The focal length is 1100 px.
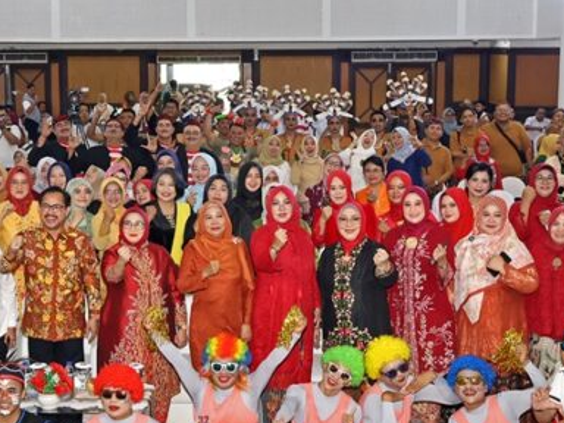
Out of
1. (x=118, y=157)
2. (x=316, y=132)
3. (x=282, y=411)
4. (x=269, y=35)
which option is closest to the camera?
(x=282, y=411)

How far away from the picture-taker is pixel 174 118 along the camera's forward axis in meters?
12.0

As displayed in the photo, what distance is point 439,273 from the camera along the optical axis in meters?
6.65

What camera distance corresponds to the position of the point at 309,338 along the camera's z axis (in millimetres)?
6601

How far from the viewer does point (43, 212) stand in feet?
20.6

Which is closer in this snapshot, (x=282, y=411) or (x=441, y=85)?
(x=282, y=411)

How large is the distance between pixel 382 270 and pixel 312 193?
3.33 m

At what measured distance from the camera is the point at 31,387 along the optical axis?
591 centimetres

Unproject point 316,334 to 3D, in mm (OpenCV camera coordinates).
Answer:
(224, 799, 7135)

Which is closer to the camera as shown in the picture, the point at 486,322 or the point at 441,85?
the point at 486,322

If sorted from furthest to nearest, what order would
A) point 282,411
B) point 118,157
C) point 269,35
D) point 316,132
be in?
point 269,35 → point 316,132 → point 118,157 → point 282,411

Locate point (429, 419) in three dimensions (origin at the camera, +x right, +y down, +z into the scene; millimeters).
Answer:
(870, 1227, 6483)

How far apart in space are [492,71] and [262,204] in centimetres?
1430

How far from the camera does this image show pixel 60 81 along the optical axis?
824 inches

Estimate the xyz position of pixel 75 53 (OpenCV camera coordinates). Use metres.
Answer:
(-3.91, -2.99, 20.70)

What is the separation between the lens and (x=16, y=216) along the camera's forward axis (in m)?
7.22

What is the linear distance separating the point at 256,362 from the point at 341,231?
94 cm

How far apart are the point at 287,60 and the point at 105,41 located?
12.0 feet

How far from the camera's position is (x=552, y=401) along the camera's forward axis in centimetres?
546

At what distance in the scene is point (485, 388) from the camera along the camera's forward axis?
569 cm

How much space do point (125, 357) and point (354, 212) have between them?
160 cm

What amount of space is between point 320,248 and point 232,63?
43.1 feet

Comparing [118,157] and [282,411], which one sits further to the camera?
[118,157]
